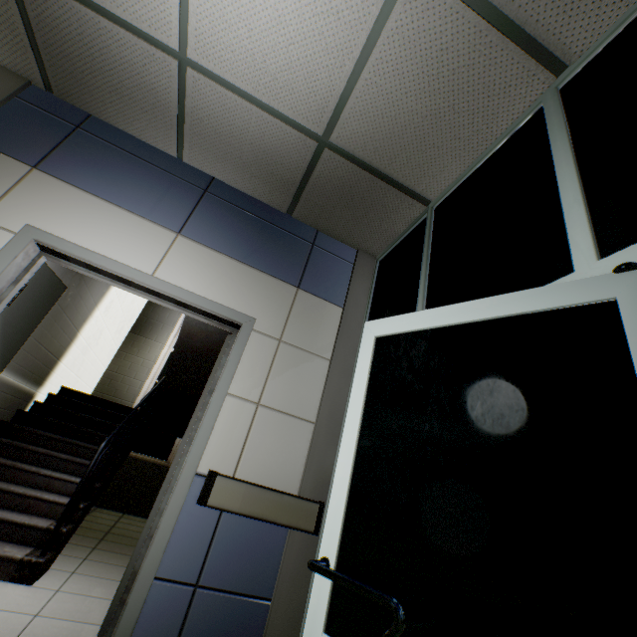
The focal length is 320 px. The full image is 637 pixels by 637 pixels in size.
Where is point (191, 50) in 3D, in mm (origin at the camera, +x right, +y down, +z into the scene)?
(-778, -1644, 1952)

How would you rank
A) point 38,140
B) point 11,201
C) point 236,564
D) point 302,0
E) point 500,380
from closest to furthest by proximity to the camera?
point 500,380, point 302,0, point 236,564, point 11,201, point 38,140

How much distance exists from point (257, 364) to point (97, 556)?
3.47 meters

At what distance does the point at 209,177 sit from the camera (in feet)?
8.97

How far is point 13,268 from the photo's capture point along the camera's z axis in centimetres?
193

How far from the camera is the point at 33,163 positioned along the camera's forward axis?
2.20 m

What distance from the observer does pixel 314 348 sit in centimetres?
251

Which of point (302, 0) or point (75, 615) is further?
point (75, 615)

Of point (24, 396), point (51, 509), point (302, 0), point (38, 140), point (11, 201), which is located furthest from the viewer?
point (24, 396)

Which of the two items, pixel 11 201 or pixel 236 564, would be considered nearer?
pixel 236 564

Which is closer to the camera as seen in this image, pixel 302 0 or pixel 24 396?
pixel 302 0

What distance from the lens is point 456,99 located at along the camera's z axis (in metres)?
1.84

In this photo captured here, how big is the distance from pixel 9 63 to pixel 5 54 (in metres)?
0.06

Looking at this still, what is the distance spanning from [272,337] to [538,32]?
2.25 meters

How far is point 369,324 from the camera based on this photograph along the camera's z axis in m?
1.60

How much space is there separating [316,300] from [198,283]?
93 cm

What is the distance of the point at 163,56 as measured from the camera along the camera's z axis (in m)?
2.02

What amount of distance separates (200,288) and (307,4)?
175 centimetres

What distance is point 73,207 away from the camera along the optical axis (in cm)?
219

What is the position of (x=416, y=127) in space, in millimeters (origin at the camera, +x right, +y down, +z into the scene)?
(622, -1209, 2020)

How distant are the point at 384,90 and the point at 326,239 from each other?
1305 millimetres

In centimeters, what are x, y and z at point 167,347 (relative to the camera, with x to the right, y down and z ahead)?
(-375, 73, 792)

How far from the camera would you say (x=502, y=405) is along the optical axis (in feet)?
3.38
